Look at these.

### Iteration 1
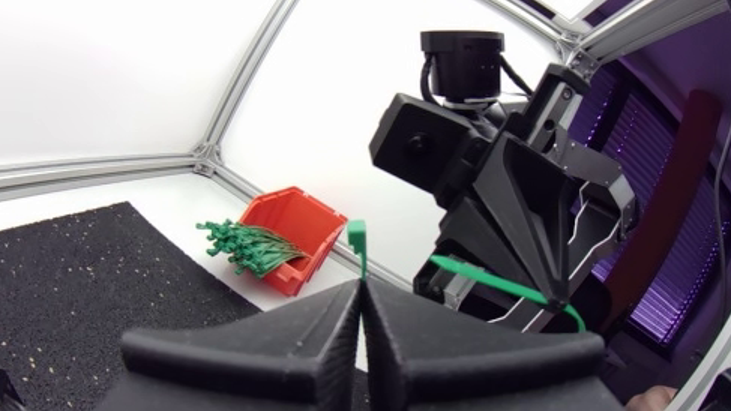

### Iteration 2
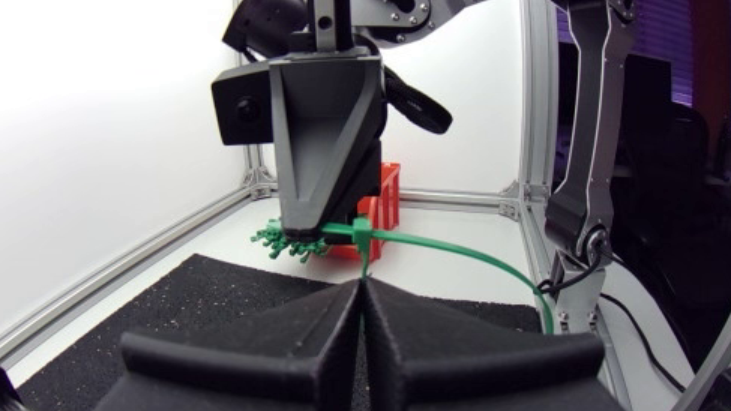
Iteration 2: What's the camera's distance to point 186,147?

Approx. 69.8 centimetres

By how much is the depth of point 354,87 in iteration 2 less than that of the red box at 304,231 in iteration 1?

58.0 centimetres

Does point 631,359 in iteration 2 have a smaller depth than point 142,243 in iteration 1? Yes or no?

Yes

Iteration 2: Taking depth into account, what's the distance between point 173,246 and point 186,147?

Approx. 23.0 centimetres

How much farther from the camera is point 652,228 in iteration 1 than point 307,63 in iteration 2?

163.4 centimetres

